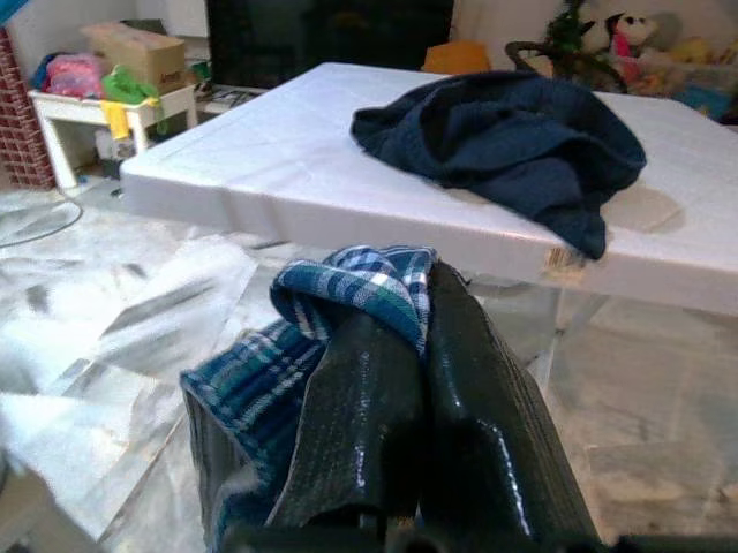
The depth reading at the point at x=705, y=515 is 93 centimeters.
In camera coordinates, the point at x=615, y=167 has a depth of 39 centimeters.
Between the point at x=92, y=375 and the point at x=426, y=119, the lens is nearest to the point at x=426, y=119.
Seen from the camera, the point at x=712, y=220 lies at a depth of 41 centimeters.
